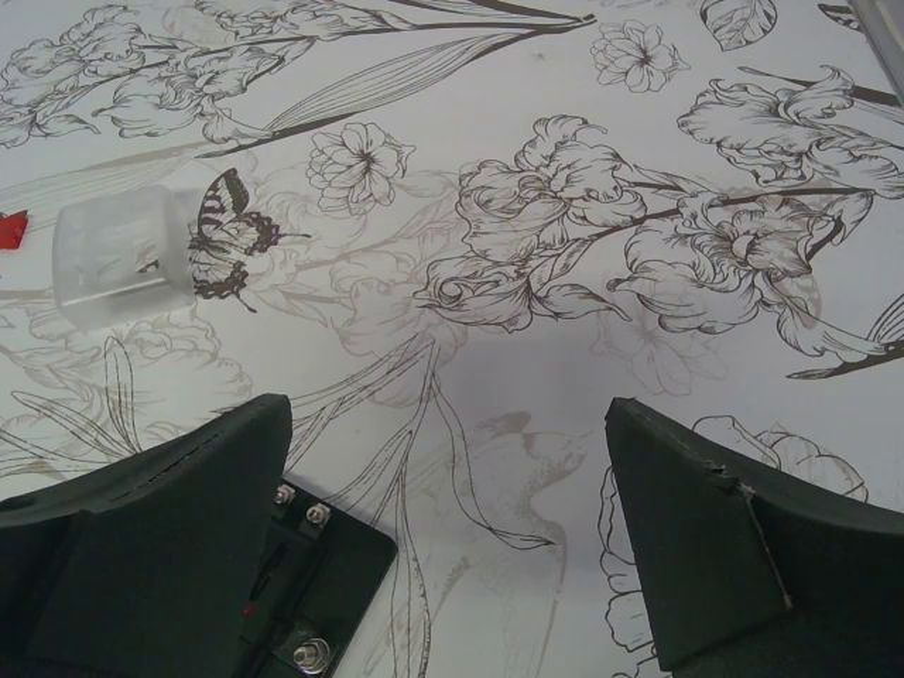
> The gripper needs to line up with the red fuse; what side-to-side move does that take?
From here, 20.9 cm to the left.
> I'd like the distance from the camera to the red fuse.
The red fuse sits about 26.6 cm away.
